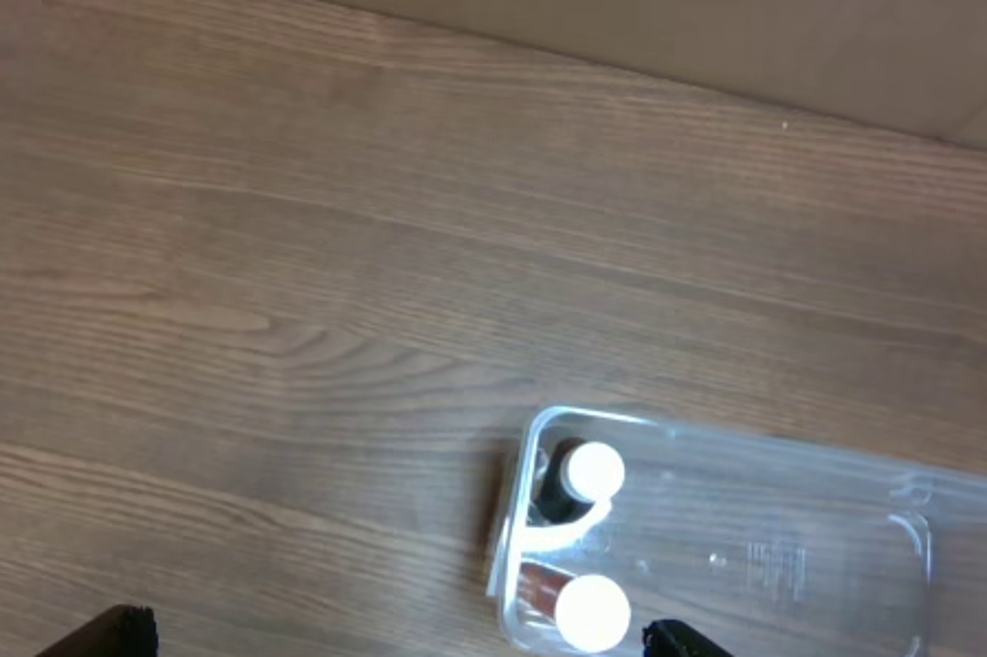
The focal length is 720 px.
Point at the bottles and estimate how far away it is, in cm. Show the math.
Location: (590, 616)
Edge pixels: (566, 642), (579, 577)
Span in the image = √((579 - 566)² + (642 - 577)²) = 66 px
Physical span ≈ 3.0 cm
Distance from the camera = focal length × physical span / span in the image = 720 × 3.0 / 66 = 32.7 cm
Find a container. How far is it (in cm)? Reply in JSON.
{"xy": [790, 589], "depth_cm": 47.8}
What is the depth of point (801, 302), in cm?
52.0
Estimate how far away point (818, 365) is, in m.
0.51
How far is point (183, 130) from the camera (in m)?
0.52
